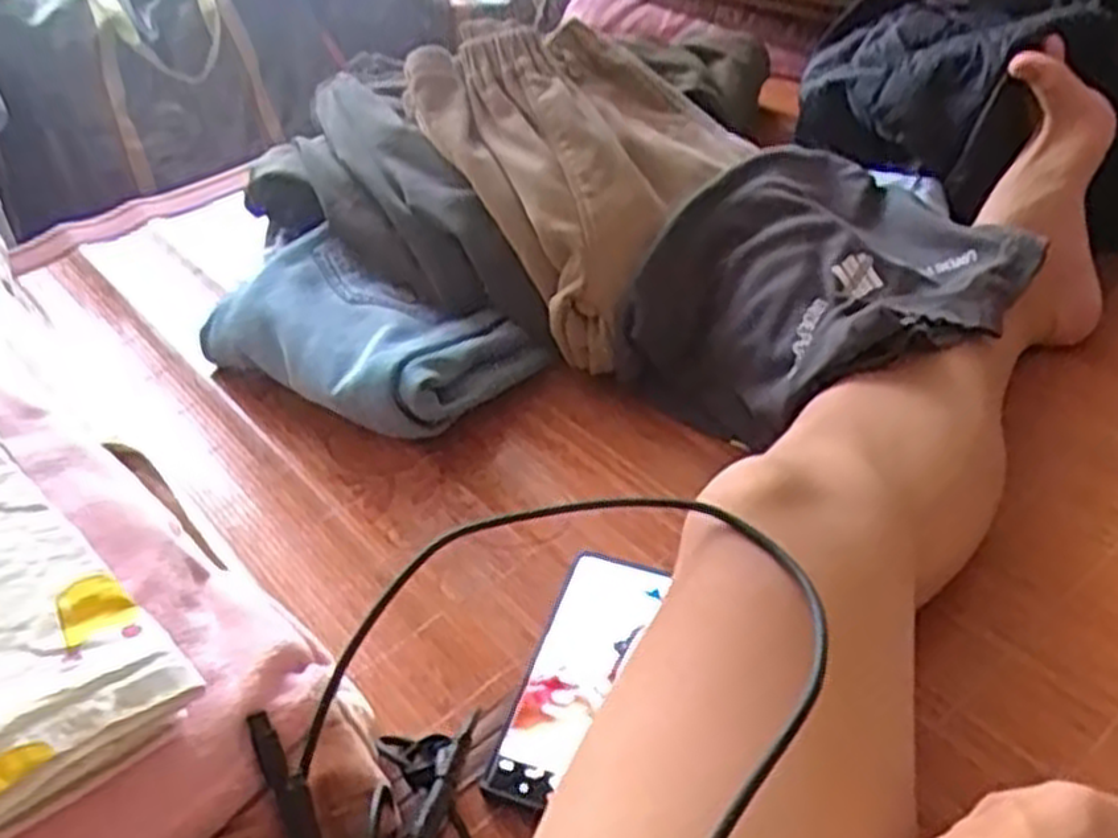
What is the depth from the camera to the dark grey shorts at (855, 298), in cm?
74.8
